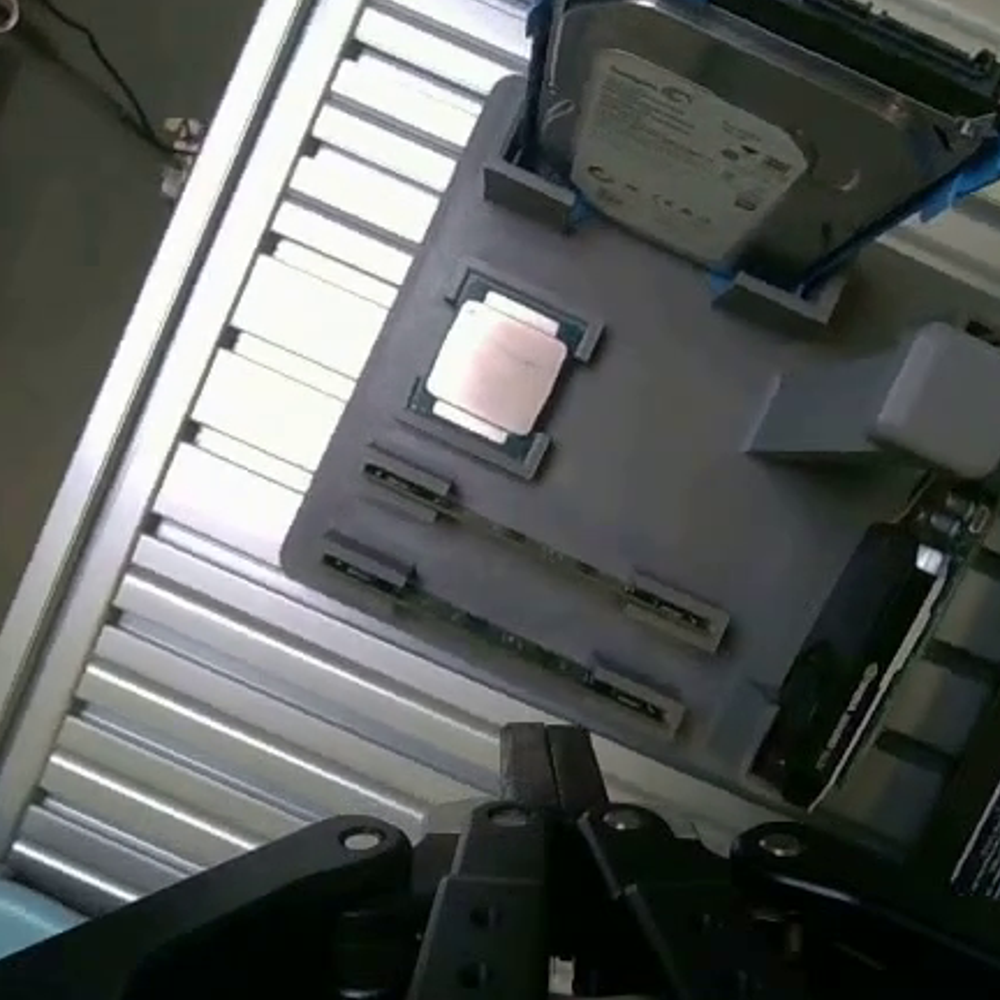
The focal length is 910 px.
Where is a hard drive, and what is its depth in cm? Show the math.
Pixel: (728, 128)
Endpoints: (554, 20), (916, 193)
Apparent span = sqrt((916 - 554)**2 + (193 - 20)**2) = 401 px
True span ~ 9.6 cm
Distance = focal length * true span / apparent span = 910 * 9.6 / 401 = 21.8 cm
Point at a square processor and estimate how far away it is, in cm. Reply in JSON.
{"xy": [494, 366], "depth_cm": 32.8}
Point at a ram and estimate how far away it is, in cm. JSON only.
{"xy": [503, 633], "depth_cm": 34.5}
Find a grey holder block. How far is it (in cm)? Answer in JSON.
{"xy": [827, 413], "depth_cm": 26.6}
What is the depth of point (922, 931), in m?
0.089
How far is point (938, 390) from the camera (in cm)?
20.1
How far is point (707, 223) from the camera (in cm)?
29.2
